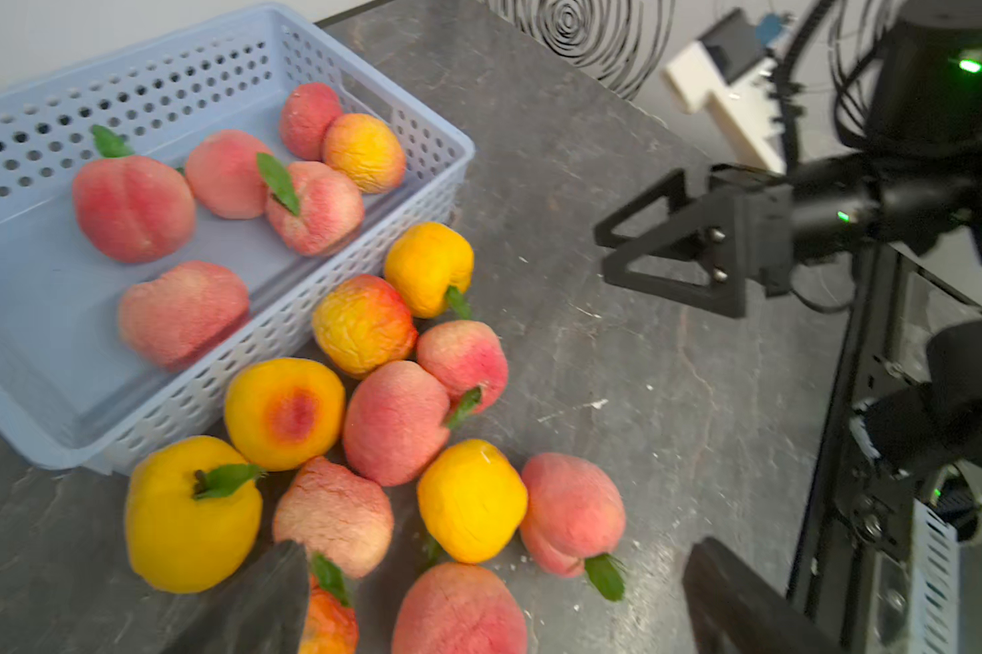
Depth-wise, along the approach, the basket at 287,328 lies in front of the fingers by 21.1 cm.
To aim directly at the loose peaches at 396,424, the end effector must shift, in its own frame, down.
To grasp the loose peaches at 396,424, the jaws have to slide left.
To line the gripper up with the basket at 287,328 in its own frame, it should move 14.5 cm left and 6.8 cm down.
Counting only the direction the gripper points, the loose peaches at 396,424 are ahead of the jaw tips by 14.9 cm.
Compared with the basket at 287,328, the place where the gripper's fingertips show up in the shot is lower.
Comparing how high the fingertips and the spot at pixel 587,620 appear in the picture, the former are higher.
